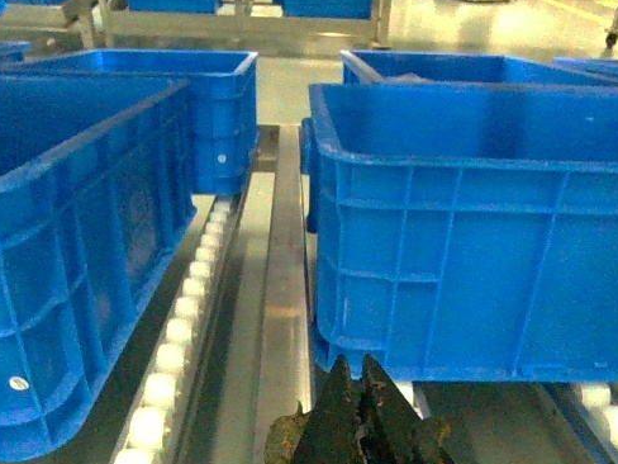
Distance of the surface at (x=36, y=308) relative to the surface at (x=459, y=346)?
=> Looks like 26.0 centimetres.
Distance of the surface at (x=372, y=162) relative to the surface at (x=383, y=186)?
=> Looks like 1.8 centimetres.
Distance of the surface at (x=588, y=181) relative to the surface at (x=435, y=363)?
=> Looks like 14.9 centimetres.
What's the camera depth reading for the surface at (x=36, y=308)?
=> Somewhere near 27.0 centimetres.
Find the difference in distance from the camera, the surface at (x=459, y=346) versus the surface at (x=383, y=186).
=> 4.7 centimetres behind.
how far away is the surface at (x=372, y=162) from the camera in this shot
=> 28.2 centimetres.
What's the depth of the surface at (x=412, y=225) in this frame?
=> Estimated at 30.2 centimetres.
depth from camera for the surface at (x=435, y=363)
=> Its depth is about 34.4 centimetres.
